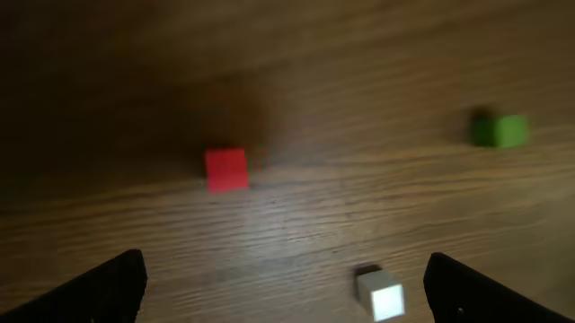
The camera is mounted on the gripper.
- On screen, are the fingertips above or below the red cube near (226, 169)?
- The fingertips appear below the red cube near (226, 169) in the photo.
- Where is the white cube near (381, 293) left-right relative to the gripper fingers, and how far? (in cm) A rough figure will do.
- Around 7 centimetres to the right.
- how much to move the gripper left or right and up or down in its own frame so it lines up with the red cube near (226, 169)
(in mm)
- You'd move 47 millimetres to the left and 24 millimetres down.
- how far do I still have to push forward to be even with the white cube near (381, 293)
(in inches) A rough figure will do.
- 4 inches forward.
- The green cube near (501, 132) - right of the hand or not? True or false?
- True
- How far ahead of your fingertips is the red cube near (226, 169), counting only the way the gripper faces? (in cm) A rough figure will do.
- The red cube near (226, 169) is 11 centimetres ahead.
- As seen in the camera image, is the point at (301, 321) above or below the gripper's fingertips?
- In the camera image, the point at (301, 321) is below the gripper's fingertips.
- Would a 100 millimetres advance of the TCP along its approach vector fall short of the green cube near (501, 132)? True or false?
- True
